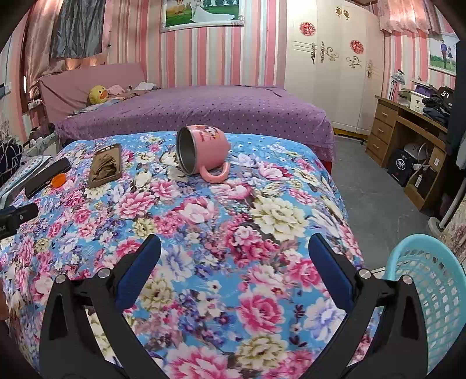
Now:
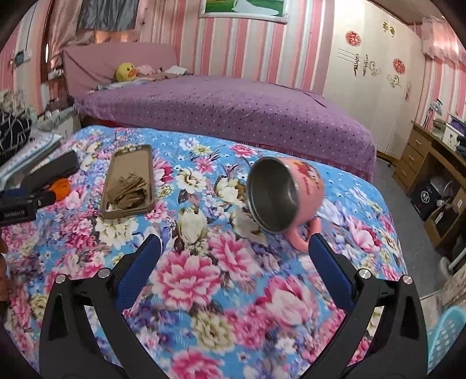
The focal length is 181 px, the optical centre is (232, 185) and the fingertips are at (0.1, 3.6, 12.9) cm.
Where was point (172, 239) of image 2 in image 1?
[130, 187]
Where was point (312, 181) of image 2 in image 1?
[208, 134]
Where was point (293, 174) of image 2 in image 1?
[191, 131]
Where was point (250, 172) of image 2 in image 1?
[176, 141]
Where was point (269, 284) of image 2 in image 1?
[184, 201]
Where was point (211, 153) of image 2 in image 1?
[159, 140]
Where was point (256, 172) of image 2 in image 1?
[179, 139]
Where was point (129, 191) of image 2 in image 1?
[105, 165]
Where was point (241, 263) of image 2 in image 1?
[168, 192]
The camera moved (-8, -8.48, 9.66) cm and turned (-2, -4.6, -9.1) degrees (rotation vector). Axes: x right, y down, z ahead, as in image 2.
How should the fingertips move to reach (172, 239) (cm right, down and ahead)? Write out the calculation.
In image 1: (130, 187)
Lens distortion: too large to triangulate
Estimated depth ≈ 17.1 cm
Right of the camera ≈ -6.1 cm
Down from the camera ≈ 5.5 cm
Offset = (right, down, depth) - fingertips = (-6.1, 5.5, 17.1) - (0.1, 3.6, 12.9) = (-6.2, 1.9, 4.2) cm
Between the fingers? no
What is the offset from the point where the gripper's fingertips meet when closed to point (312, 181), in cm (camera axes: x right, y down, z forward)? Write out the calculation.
In image 1: (208, 134)
Lens distortion: too large to triangulate
Estimated depth ≈ 16.2 cm
Right of the camera ≈ 7.7 cm
Down from the camera ≈ -0.4 cm
Offset = (right, down, depth) - fingertips = (7.7, -0.4, 16.2) - (0.1, 3.6, 12.9) = (7.6, -4.0, 3.3) cm
Between the fingers? no
